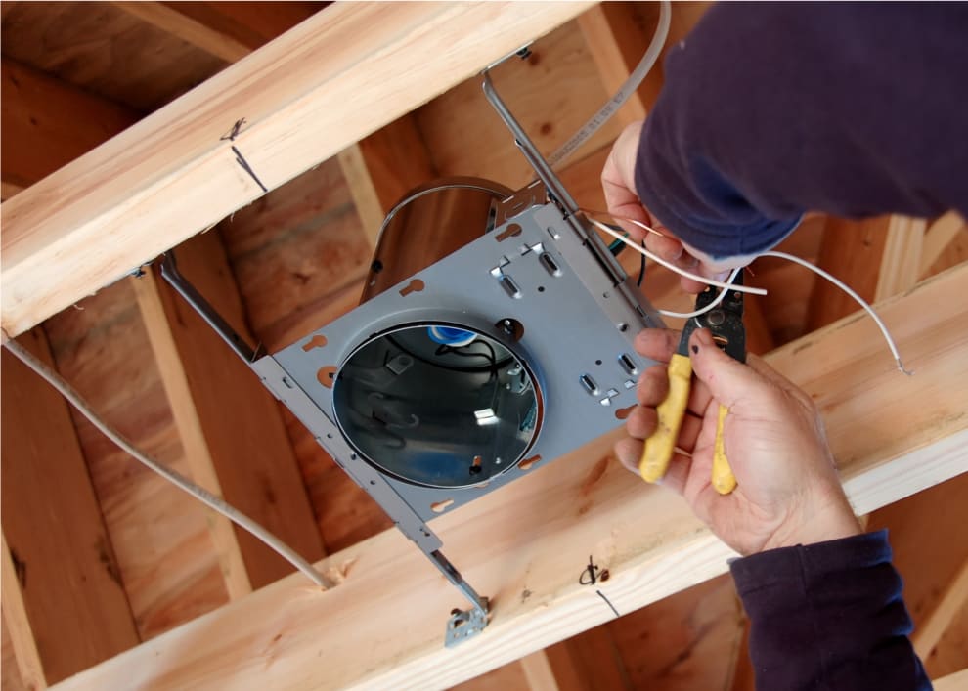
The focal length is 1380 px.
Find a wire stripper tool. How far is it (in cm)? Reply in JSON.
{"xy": [682, 386], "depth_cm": 103.0}
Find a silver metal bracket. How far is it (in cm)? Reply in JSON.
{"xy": [499, 307], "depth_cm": 101.6}
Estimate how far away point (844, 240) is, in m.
1.494
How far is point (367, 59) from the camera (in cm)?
90.6
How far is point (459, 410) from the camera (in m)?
1.101
